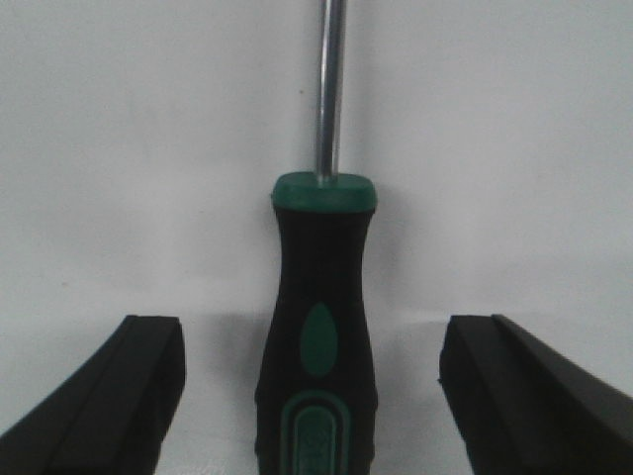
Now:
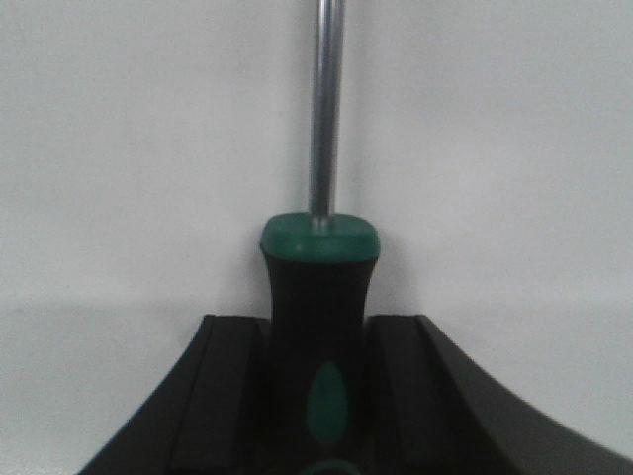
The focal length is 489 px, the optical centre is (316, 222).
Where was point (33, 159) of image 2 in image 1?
[58, 151]
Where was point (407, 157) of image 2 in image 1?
[391, 92]
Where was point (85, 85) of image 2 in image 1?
[91, 76]
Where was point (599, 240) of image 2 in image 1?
[589, 142]
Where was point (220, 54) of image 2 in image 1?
[203, 26]
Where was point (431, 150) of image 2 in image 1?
[412, 82]
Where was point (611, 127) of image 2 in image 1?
[582, 28]
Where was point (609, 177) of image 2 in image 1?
[589, 78]
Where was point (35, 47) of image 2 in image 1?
[42, 49]
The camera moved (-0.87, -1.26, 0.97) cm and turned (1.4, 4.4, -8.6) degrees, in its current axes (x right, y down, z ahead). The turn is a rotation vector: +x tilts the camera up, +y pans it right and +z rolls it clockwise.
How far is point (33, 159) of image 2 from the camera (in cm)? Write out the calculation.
In image 1: (58, 151)
Lens distortion: small
Without the rotation = (58, 151) rotated by (-1.4, -4.4, 8.6) degrees = (23, 118)
Disparity in y = 118 - 159 = -41 px
Pixels from centre = 118 - 222 = -104 px
Depth = (focal length · move down - pixels from centre · move ahead) / disparity = (489 · (-1.26) - (-104) · 0.97) / (-41) = (-616.14 - (-100.88)) / (-41) = -515.26 / (-41) = 12.6 cm
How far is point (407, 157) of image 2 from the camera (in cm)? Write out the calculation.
In image 1: (391, 92)
Lens distortion: small
Without the rotation = (391, 92) rotated by (-1.4, -4.4, 8.6) degrees = (370, 116)
Disparity in y = 116 - 157 = -41 px
Pixels from centre = 116 - 222 = -106 px
Depth = (focal length · move down - pixels from centre · move ahead) / disparity = (489 · (-1.26) - (-106) · 0.97) / (-41) = (-616.14 - (-102.82)) / (-41) = -513.32 / (-41) = 12.5 cm
